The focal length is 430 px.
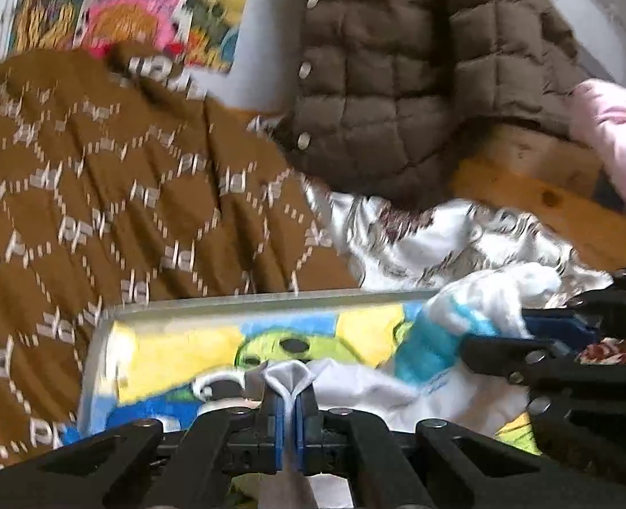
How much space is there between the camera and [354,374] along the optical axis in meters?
0.156

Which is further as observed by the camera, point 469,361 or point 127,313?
point 127,313

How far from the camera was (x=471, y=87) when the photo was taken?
1.796 ft

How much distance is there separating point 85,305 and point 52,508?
1.033 feet

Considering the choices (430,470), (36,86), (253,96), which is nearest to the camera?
(430,470)

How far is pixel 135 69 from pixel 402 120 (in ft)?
1.340

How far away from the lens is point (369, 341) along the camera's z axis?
1.235ft

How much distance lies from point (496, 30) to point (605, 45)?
1.525 metres

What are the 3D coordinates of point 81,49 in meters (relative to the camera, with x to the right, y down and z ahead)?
(-0.354, -0.332, 0.547)

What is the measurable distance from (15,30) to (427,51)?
2.676 ft

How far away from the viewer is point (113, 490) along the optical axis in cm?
6.1

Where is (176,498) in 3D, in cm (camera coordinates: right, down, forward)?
(-2.2, 4.0, 6.0)

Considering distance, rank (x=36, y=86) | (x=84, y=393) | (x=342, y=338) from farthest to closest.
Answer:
(x=36, y=86)
(x=342, y=338)
(x=84, y=393)

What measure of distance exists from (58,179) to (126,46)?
0.313 metres

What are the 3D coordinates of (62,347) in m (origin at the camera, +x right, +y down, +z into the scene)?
(-0.191, 0.068, 0.283)

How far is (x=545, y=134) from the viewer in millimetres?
565

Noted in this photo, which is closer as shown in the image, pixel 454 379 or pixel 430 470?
pixel 430 470

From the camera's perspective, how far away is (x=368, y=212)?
65.0 cm

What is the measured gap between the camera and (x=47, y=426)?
22.1 centimetres

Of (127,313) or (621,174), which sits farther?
(621,174)

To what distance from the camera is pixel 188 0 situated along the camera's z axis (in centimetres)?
81.8

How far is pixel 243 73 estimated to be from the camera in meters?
0.948

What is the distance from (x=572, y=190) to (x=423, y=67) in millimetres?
310
